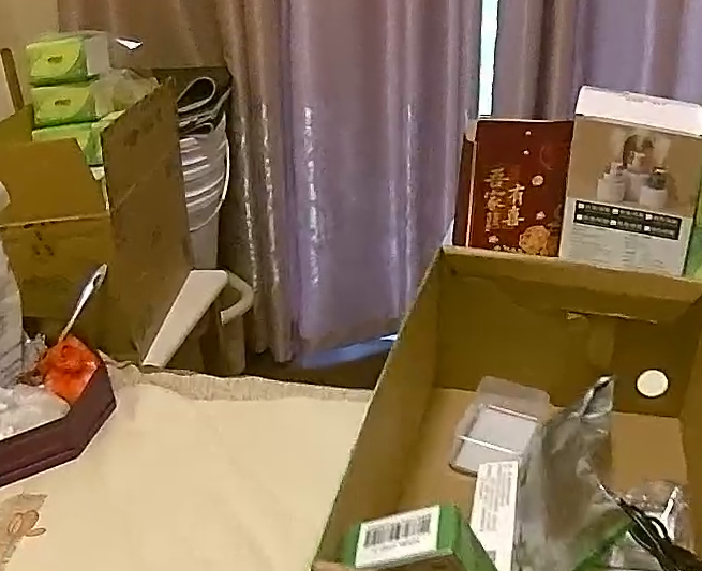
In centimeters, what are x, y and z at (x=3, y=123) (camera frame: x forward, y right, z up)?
(132.5, -62.4, 30.7)

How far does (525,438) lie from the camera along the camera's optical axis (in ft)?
1.859

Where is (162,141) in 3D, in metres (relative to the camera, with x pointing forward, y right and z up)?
(1.421, -0.345, 0.268)

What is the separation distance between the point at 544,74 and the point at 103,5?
1.081 m

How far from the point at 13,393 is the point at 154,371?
23.3 centimetres

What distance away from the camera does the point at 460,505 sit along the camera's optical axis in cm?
53.1

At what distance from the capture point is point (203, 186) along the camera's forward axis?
5.447 ft

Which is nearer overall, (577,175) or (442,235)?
(577,175)

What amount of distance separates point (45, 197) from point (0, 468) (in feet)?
1.379

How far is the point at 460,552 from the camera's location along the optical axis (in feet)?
1.099

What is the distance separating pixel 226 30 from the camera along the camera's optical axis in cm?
171.9

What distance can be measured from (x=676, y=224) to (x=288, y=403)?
22.95 inches

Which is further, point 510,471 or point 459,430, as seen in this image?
point 459,430

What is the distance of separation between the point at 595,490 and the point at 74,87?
125.6cm

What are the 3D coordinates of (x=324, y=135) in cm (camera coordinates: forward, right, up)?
(183.5, -6.6, 35.0)

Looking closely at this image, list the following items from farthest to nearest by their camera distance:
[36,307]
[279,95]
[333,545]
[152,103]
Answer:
[279,95], [152,103], [36,307], [333,545]

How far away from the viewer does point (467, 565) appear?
33.5 centimetres

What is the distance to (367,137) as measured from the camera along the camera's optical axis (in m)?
1.852

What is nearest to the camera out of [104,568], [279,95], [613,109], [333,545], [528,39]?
[333,545]

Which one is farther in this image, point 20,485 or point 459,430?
point 20,485

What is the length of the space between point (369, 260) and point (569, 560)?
1.593 m

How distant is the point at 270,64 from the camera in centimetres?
174.0

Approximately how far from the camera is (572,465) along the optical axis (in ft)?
1.529
